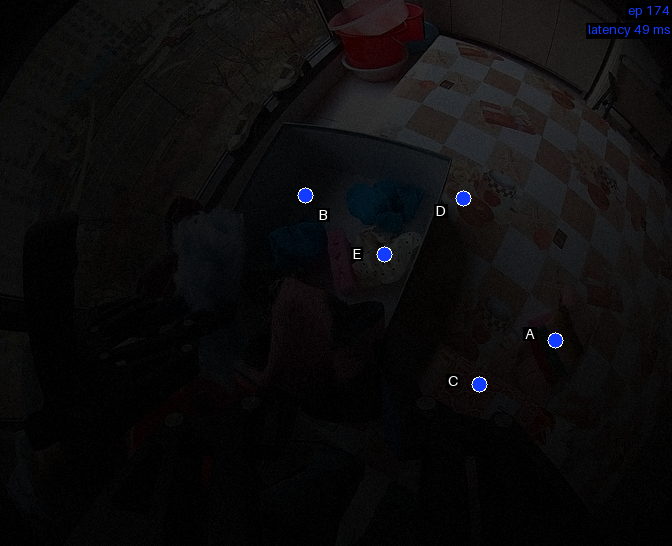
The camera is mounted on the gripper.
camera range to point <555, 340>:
8.3 inches
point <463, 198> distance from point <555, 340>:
8.2 inches
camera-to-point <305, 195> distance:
13.7 inches
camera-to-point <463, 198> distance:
11.5 inches
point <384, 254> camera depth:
10.1 inches
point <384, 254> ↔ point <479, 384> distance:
6.2 inches
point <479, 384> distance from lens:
5.4 inches
